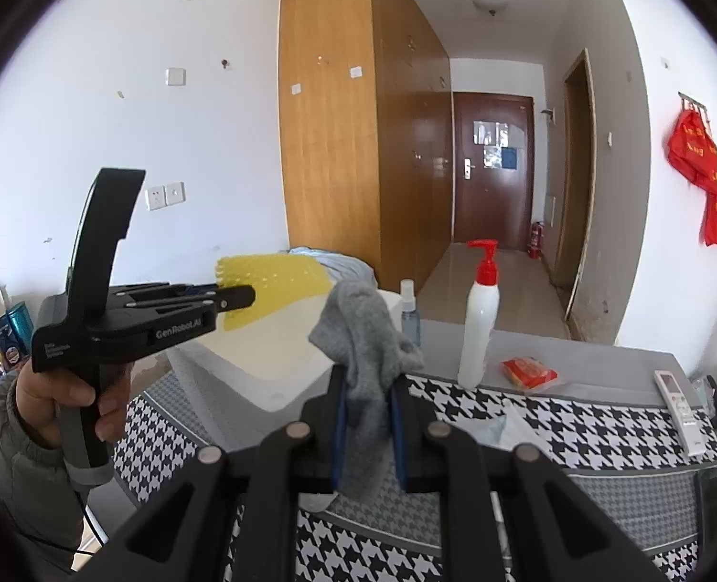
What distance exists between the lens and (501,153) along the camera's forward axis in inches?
118.93

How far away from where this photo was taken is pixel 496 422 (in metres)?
0.219

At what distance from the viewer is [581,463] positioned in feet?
0.709

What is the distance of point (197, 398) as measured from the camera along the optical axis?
23.1 centimetres

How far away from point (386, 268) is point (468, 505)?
1572 millimetres

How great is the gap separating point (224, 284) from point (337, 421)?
18.1 cm

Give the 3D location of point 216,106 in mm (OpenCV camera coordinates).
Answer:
(-657, -854, 1032)

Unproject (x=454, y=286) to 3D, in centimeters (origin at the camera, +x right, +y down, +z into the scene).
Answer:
(84.6, -4.2, 247.9)

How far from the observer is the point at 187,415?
1.096ft

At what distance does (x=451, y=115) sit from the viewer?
3011mm

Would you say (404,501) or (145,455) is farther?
(145,455)

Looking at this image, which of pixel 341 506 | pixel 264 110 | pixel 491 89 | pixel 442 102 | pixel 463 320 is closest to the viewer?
pixel 341 506

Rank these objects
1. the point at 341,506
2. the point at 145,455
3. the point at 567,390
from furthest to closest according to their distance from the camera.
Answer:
the point at 567,390, the point at 145,455, the point at 341,506

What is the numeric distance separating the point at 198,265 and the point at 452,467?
1.336 meters

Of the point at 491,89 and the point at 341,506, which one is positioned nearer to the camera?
the point at 341,506

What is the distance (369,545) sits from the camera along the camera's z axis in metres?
0.186

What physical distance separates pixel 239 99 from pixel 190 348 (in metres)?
1.434

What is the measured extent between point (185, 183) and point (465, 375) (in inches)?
48.49

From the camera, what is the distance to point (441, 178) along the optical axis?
2.713 meters

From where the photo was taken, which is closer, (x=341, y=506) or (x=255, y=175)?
(x=341, y=506)

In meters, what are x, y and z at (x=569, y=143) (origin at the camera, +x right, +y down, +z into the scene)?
(1.801, -1.295, 1.799)

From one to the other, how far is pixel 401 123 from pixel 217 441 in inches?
68.66

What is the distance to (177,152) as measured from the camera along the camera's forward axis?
93.9 cm
